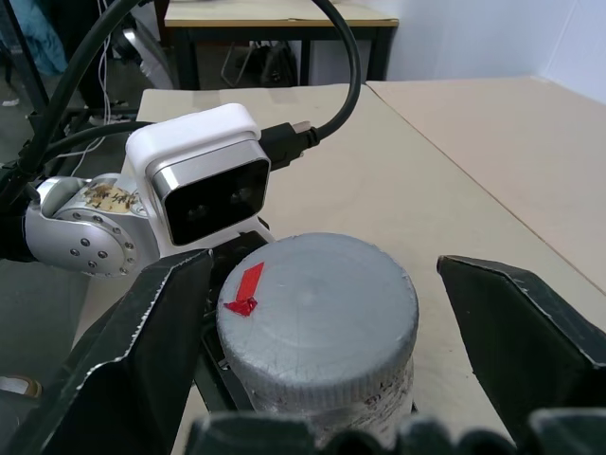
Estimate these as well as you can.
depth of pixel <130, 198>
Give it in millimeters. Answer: ~214 mm
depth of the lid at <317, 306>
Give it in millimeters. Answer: ~88 mm
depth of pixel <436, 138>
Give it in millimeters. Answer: ~522 mm
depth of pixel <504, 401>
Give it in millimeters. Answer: ~75 mm
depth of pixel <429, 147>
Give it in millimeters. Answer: ~505 mm
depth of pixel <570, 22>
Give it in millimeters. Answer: ~695 mm
